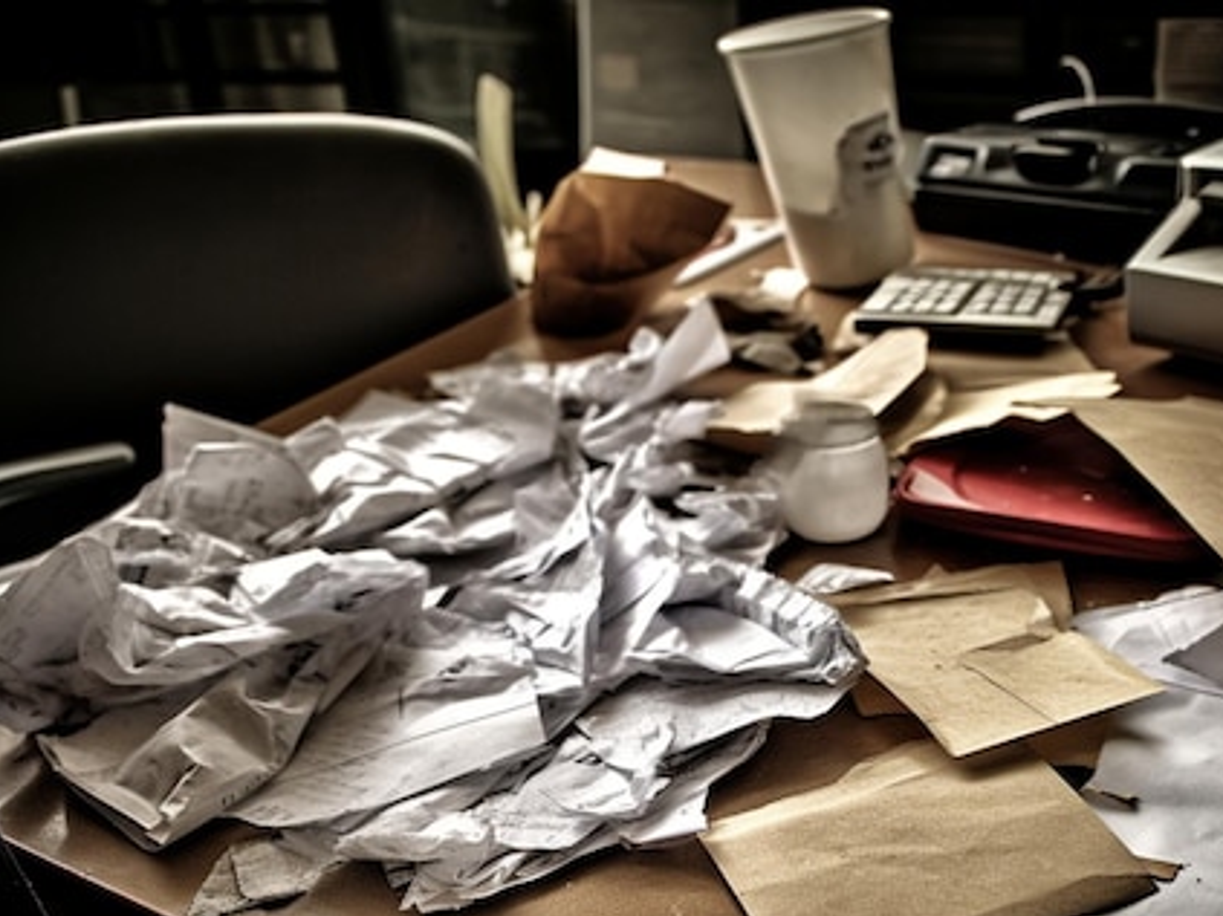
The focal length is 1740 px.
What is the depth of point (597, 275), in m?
1.394
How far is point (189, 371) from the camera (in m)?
1.419
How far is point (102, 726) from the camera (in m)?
0.914
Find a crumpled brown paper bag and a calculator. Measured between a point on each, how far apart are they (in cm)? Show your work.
Crumpled brown paper bag: pixel (614, 249), depth: about 139.4 cm
Calculator: pixel (970, 301), depth: about 129.8 cm
Difference in the image plane: about 27.7 cm
Depth difference = 139.4 - 129.8 = 9.6 cm
Straight-line distance = sqrt(difference in the image plane^2 + depth difference^2) = sqrt(27.7^2 + 9.6^2) = 29.3 cm
